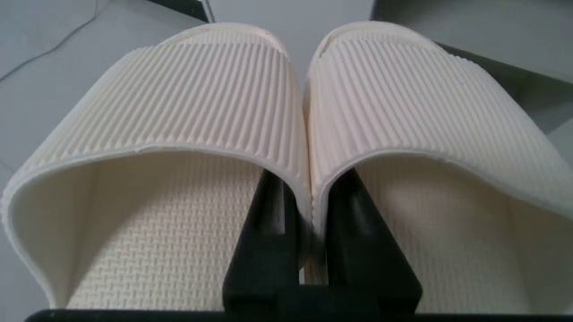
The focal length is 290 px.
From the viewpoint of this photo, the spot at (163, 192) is 0.129 metres away.
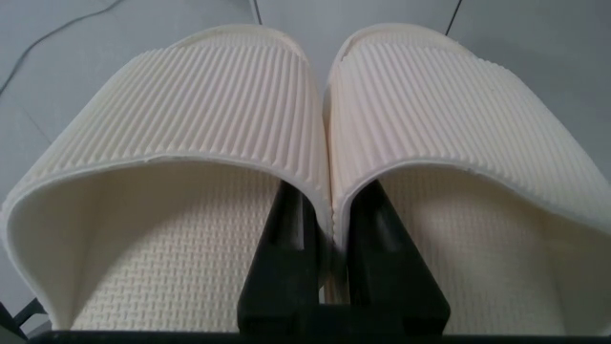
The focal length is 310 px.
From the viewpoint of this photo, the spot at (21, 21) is 1.027 metres away.
